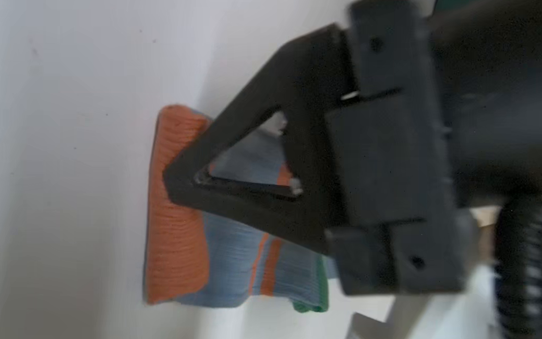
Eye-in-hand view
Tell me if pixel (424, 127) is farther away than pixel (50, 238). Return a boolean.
False

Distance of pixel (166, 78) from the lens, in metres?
Approximately 0.160 meters.

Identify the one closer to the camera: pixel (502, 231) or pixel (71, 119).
Pixel (502, 231).

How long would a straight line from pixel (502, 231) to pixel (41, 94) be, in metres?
Approximately 0.152 meters.

